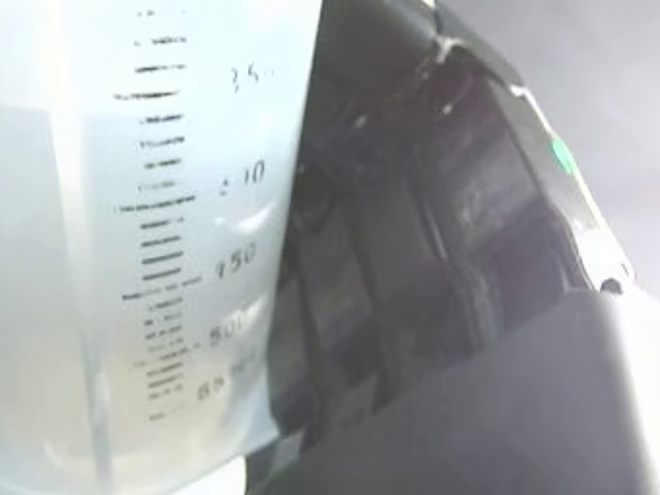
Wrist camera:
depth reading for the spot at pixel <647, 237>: 320 mm
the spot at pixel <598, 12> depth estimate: 287 mm
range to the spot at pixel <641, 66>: 289 mm
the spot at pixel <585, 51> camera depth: 296 mm
